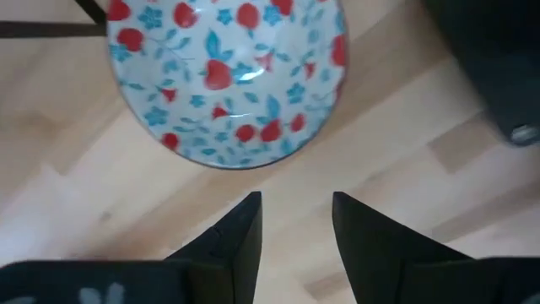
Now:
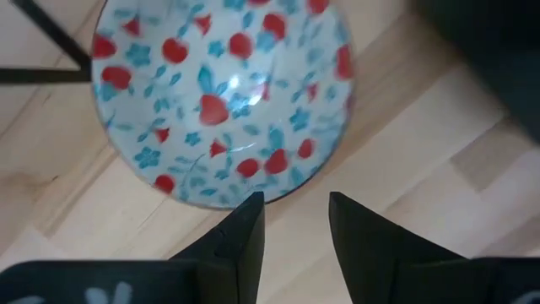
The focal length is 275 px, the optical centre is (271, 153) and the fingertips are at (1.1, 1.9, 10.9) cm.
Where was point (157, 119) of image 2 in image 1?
[166, 80]
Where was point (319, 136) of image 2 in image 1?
[310, 112]
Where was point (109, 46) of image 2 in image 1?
[125, 8]
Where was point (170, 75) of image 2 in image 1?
[179, 39]
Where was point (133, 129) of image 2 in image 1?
[144, 89]
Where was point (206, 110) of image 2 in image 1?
[211, 74]
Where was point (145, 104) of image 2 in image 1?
[155, 65]
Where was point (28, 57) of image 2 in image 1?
[41, 4]
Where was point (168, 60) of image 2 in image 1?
[178, 24]
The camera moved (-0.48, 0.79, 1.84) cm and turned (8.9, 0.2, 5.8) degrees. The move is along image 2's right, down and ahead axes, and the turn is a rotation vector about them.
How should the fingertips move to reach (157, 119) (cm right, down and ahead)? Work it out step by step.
Same point in image 1: (166, 80)
Lens distortion: small
With the camera's turn undone = (166, 80) rotated by (-8.9, -0.2, -5.8) degrees = (163, 135)
Disparity in y = 135 - 119 = 16 px
Pixels from centre = 135 - 153 = -18 px
Depth = (focal length * move down - pixels from centre * move ahead) / disparity = (275 * 0.79 - (-18) * 1.84) / 16 = (217.25 - (-33.12)) / 16 = 250.37 / 16 = 15.6 cm
Right of the camera = (x - centre x) * depth / focal length = (157 - 271) * 15.6 / 275 = -6.5 cm
Down from the camera = (y - centre y) * depth / focal length = (119 - 153) * 15.6 / 275 = -1.9 cm
Offset = (right, down, depth) - fingertips = (-6.5, -1.9, 15.6) - (1.1, 1.9, 10.9) = (-7.6, -3.8, 4.7) cm
If I closed now, would that point be between the fingertips? no
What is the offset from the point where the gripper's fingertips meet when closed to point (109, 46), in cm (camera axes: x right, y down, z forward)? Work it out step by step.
Same point in image 1: (125, 8)
Lens distortion: small
With the camera's turn undone = (125, 8) rotated by (-8.9, -0.2, -5.8) degrees = (122, 73)
Disparity in y = 73 - 46 = 27 px
Pixels from centre = 73 - 153 = -80 px
Depth = (focal length * move down - pixels from centre * move ahead) / disparity = (275 * 0.79 - (-80) * 1.84) / 27 = (217.25 - (-147.2)) / 27 = 364.45 / 27 = 13.5 cm
Right of the camera: about -8.1 cm
Down from the camera: about -5.4 cm
Offset = (right, down, depth) - fingertips = (-8.1, -5.4, 13.5) - (1.1, 1.9, 10.9) = (-9.2, -7.3, 2.6) cm
If I closed now, would that point be between the fingertips? no
